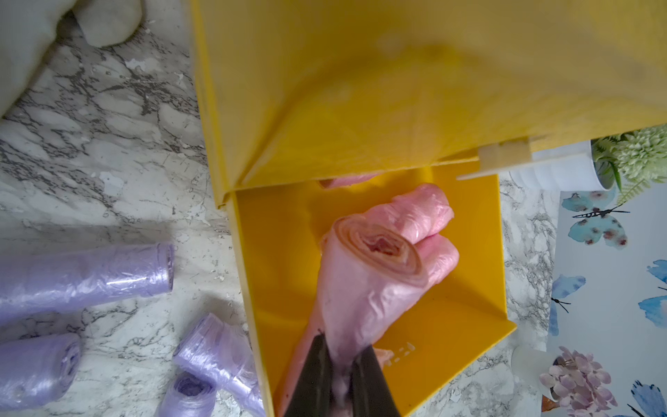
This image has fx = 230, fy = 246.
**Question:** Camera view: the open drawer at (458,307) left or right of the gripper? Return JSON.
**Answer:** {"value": "right"}

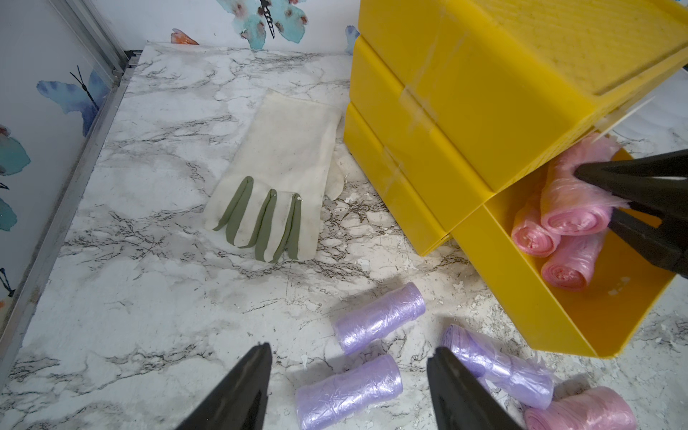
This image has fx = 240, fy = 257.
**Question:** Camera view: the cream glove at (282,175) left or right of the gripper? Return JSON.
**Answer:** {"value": "left"}

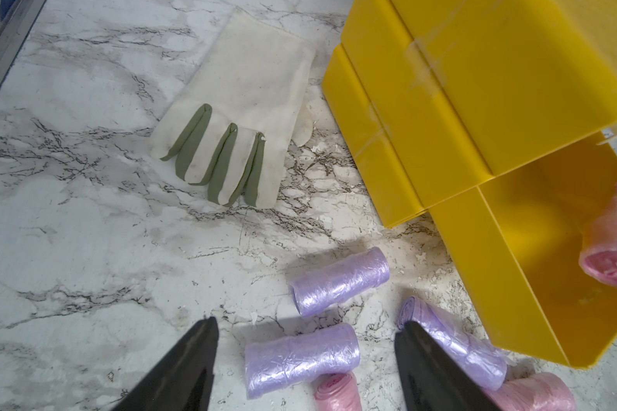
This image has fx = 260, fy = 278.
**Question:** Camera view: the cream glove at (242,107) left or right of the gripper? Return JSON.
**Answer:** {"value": "left"}

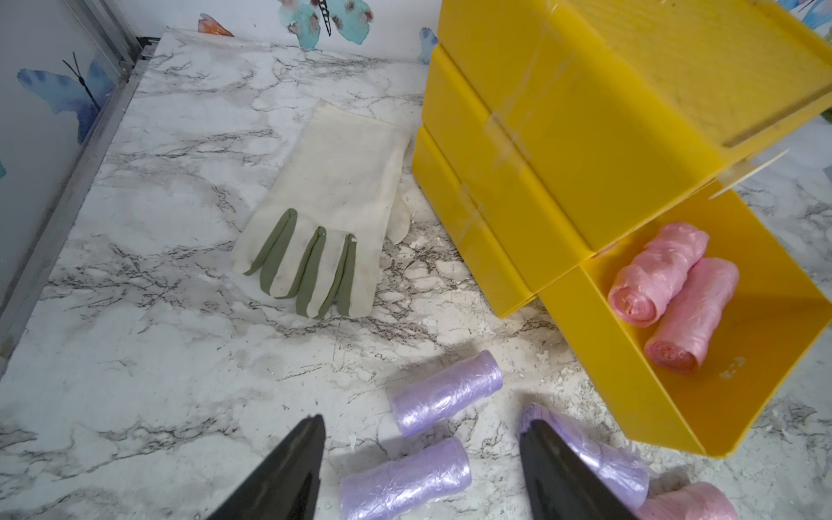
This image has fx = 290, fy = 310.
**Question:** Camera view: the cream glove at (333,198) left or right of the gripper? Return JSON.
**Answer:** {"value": "left"}

